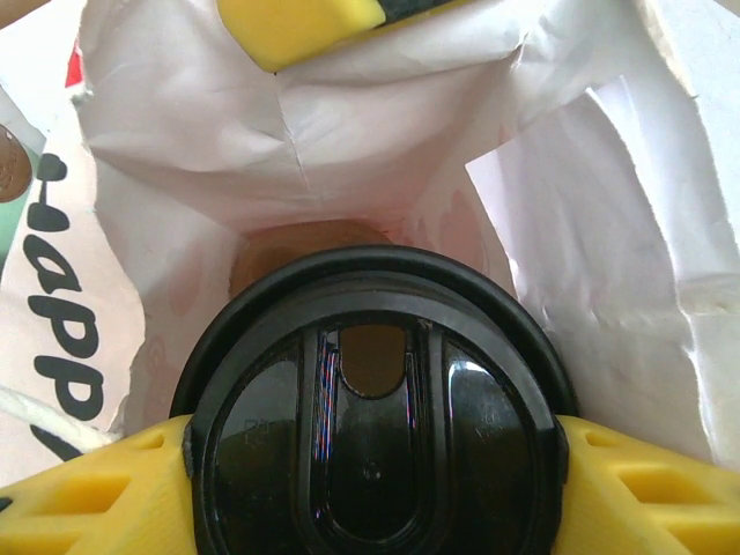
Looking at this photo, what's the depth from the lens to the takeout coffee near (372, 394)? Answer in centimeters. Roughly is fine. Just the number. 9
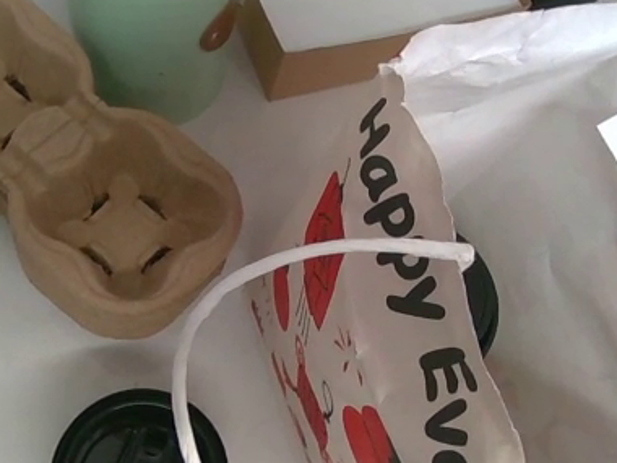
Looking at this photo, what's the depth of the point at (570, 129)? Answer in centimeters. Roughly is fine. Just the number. 27
